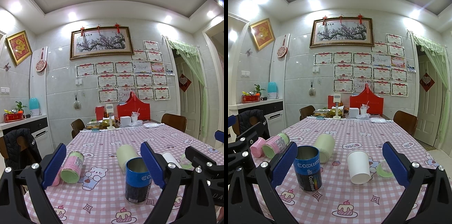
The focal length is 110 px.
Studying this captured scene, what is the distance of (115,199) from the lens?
211mm

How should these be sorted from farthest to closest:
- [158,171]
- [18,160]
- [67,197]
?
[18,160] > [67,197] > [158,171]

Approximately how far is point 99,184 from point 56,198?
0.469ft

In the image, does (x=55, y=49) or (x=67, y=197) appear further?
(x=55, y=49)

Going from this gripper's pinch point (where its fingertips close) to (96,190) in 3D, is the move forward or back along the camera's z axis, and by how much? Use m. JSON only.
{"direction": "forward", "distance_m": 0.119}

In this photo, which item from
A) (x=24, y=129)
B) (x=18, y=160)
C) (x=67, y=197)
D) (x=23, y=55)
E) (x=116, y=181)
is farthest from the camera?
(x=23, y=55)

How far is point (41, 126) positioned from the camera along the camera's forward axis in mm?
1259

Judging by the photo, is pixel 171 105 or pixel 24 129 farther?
pixel 171 105

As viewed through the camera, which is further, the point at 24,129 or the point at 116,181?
the point at 24,129

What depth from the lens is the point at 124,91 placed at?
1.466 m

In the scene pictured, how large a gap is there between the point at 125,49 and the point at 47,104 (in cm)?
146.6

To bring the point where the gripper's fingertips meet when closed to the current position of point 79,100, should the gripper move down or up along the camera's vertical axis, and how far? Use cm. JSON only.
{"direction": "up", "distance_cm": 20.8}

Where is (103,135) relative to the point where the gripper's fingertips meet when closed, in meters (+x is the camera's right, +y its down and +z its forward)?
(-0.051, 0.142, 0.668)

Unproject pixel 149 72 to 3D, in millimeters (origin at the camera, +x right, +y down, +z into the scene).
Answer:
(579, -587, 1455)

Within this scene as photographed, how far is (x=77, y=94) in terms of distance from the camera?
144.5cm

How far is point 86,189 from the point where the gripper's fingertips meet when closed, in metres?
0.237

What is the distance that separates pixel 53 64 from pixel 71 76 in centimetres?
42.1

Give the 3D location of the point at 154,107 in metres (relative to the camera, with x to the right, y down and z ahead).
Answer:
(0.630, -0.063, 1.502)

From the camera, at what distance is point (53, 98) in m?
1.434

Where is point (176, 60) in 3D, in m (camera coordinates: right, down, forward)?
(1.613, -1.260, 2.015)

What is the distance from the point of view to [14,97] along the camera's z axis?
1019mm

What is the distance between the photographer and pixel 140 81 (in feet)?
4.797

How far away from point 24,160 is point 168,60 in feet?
7.883

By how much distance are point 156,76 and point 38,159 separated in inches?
73.86

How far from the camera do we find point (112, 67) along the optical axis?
4.696 ft

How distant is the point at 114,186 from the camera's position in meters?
0.266

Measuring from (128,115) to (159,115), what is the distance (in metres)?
0.565
